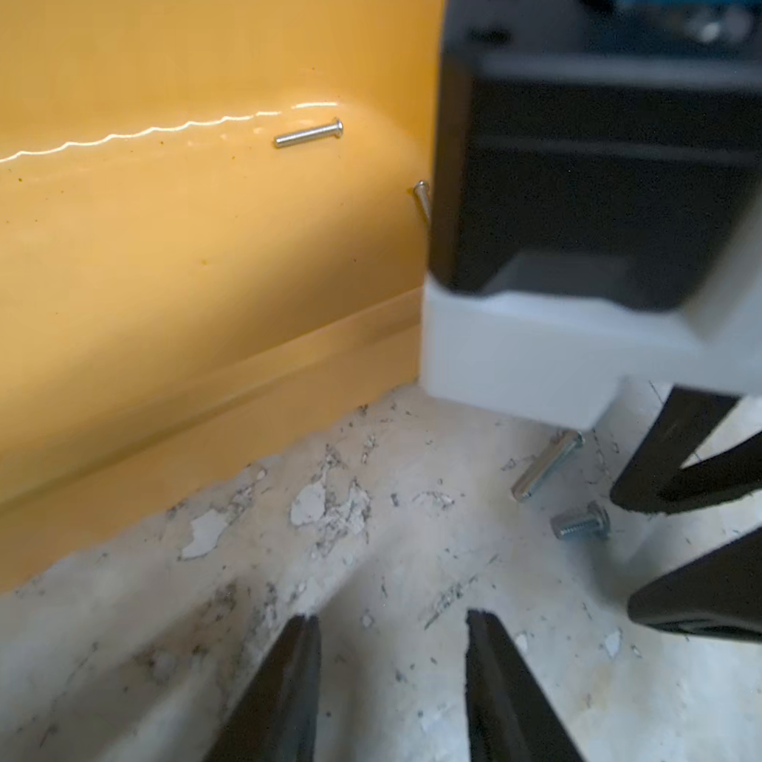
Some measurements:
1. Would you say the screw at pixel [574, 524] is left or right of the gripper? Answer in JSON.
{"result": "right"}
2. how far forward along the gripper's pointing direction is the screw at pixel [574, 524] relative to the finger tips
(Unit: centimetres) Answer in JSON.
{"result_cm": 5.6}
